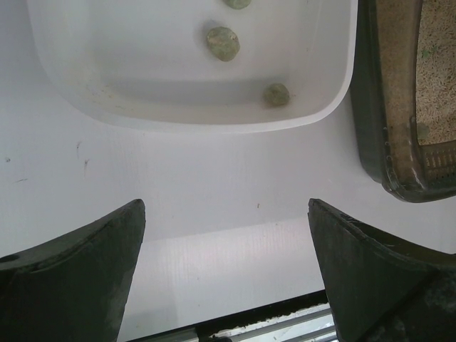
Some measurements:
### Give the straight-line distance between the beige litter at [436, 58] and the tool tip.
Approximately 426 mm

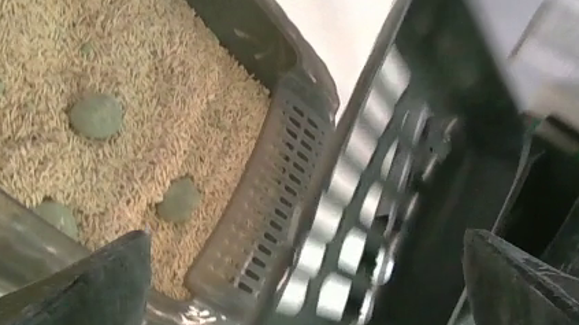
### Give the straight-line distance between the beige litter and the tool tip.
Approximately 280 mm

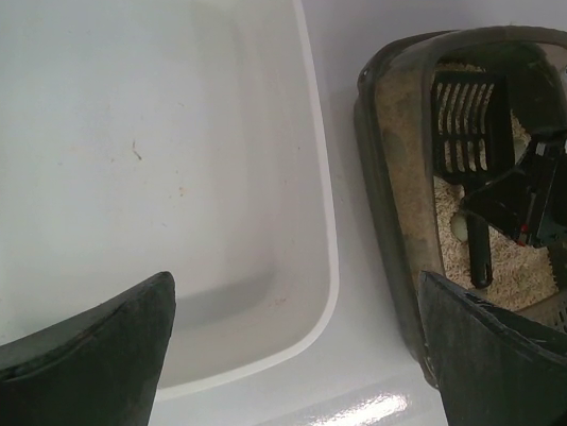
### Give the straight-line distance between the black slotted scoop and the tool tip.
Approximately 385 mm

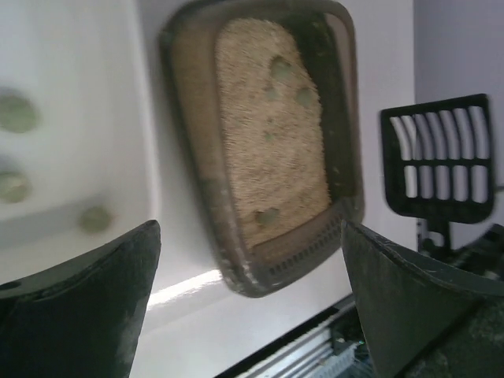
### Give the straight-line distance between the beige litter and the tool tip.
Approximately 312 mm

